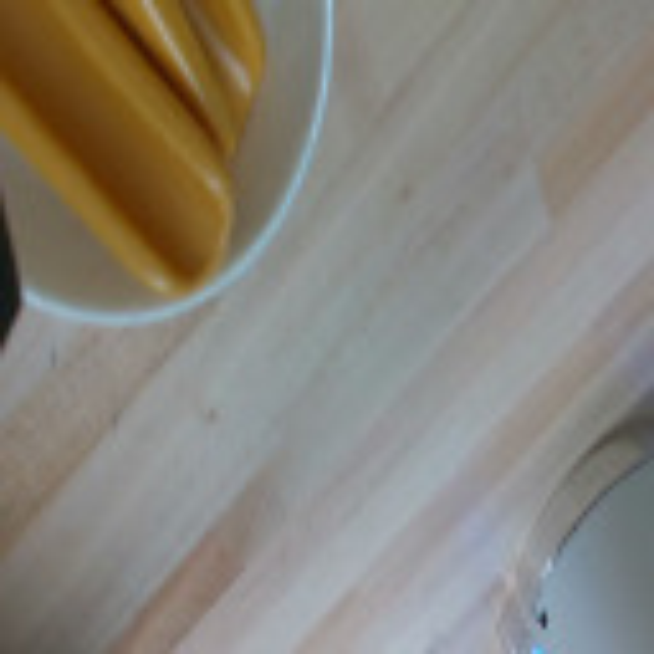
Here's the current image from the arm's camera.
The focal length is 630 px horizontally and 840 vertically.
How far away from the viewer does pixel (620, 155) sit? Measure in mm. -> 309
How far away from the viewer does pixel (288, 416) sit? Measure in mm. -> 306
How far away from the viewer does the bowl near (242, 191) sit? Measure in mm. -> 201
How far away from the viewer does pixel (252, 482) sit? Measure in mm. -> 317
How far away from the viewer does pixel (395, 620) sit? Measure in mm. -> 427
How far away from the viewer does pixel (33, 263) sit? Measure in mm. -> 169
